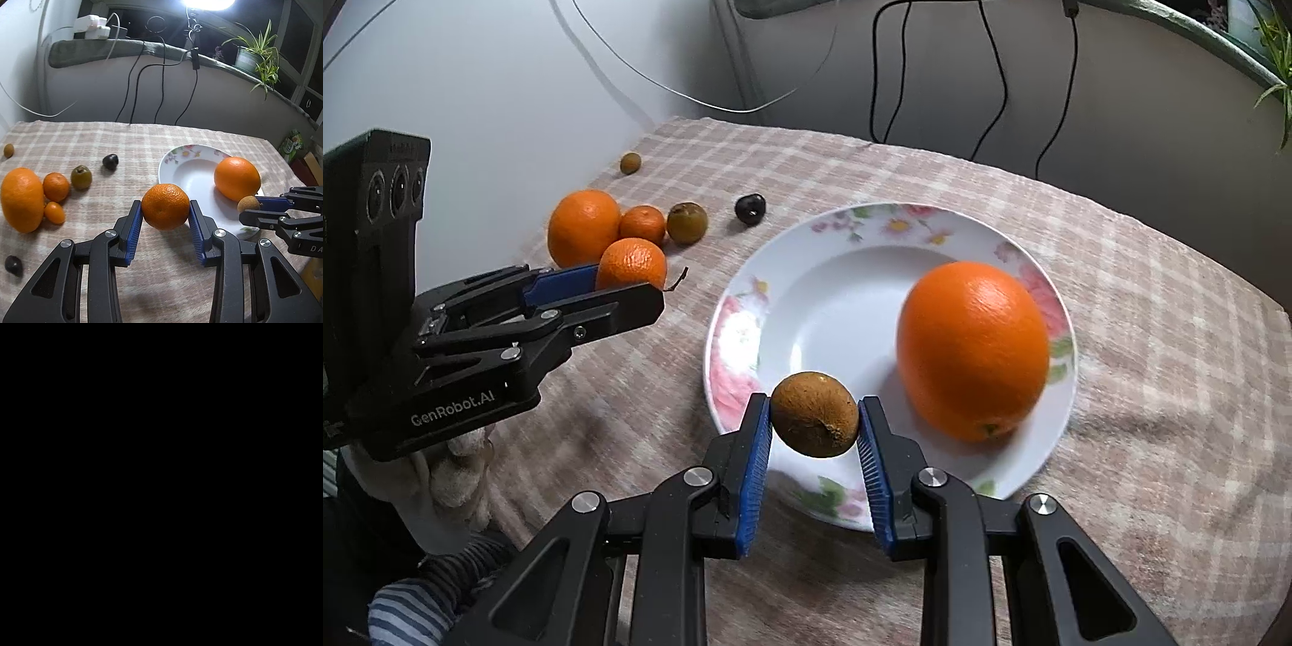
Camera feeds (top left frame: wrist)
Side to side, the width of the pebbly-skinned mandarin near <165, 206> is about 1.4 in.
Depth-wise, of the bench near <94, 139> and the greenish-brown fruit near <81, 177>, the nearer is the greenish-brown fruit.
